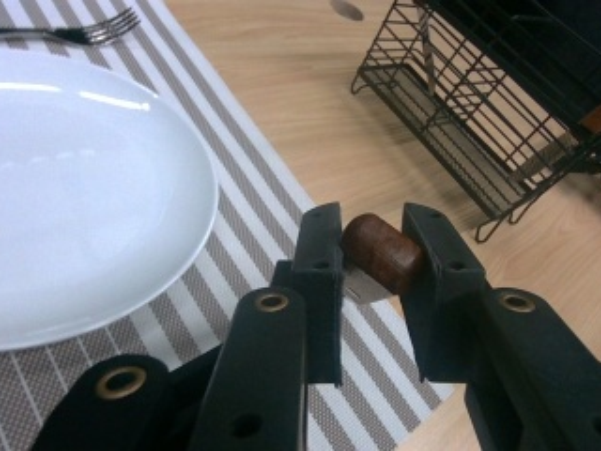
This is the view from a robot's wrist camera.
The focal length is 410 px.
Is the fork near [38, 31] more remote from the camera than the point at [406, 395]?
Yes.
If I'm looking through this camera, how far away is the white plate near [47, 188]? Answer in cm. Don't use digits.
Twenty-five centimetres.
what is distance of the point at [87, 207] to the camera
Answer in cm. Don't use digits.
Twenty-five centimetres.
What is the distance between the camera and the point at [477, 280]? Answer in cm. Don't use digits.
Eight centimetres.
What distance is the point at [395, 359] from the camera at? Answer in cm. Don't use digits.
Twenty-six centimetres.
